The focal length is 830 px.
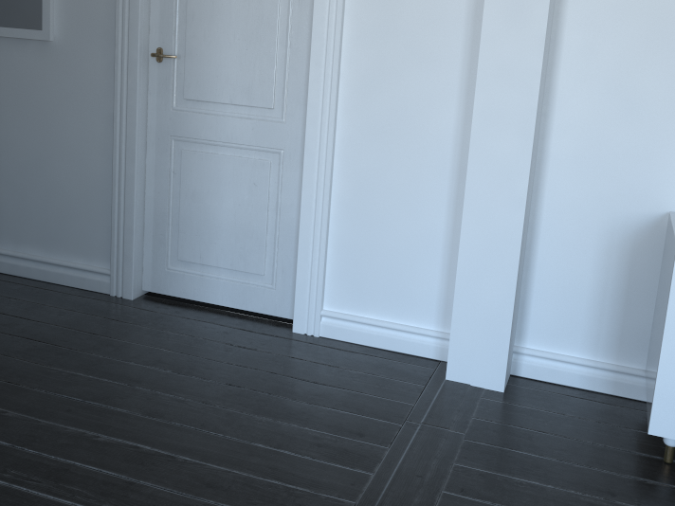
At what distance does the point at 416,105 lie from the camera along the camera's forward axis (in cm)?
325

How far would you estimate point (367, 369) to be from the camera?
332 centimetres

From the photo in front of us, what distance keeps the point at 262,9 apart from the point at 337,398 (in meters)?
1.61

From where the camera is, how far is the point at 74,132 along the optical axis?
3796 millimetres

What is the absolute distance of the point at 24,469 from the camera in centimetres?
245

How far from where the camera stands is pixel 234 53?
11.5 feet

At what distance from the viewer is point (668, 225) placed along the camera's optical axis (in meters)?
2.97

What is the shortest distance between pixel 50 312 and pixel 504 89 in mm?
2144

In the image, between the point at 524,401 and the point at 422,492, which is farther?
the point at 524,401

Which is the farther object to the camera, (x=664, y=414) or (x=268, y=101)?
(x=268, y=101)

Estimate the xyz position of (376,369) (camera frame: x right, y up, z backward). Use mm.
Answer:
(154, -452, -3327)

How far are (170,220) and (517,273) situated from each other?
5.28 ft

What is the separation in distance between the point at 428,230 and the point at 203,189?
104 centimetres

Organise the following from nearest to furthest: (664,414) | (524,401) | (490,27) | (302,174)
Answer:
(664,414) → (490,27) → (524,401) → (302,174)

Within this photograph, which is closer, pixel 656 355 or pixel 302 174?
pixel 656 355

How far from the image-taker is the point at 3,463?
2472 mm

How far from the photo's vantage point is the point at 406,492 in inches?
97.7

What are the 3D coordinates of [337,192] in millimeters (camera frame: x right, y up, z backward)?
(2, 250, -3444)

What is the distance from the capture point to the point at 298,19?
3378 millimetres

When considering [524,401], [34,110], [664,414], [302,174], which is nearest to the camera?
[664,414]

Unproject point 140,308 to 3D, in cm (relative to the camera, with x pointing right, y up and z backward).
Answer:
(-88, -25, -378)

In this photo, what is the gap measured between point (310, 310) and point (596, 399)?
1192 millimetres

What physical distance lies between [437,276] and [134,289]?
143cm
